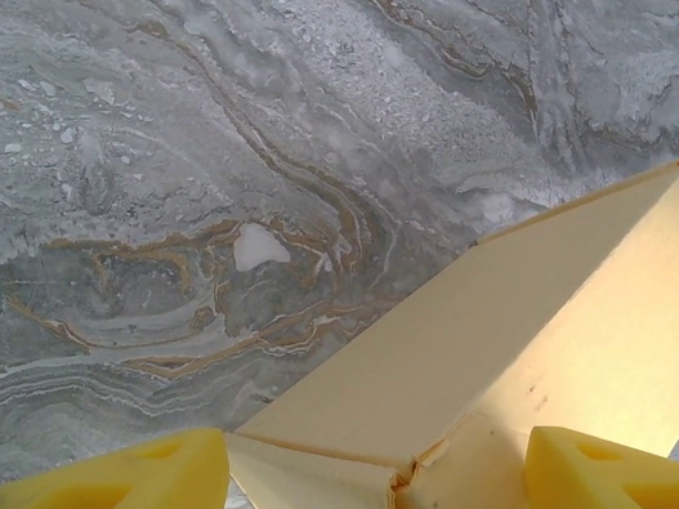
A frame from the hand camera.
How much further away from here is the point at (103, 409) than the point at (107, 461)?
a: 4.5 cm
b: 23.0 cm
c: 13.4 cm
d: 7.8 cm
d: 7.8 cm
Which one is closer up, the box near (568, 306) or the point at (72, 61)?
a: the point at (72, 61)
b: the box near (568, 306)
b: the box near (568, 306)
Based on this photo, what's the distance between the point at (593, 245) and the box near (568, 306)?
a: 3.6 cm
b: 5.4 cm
a: 3.6 cm
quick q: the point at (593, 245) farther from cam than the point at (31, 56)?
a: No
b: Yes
a: No
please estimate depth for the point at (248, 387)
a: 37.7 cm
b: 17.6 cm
b: 17.6 cm
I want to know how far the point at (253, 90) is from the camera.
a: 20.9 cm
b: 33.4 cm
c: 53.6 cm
a: 20.9 cm
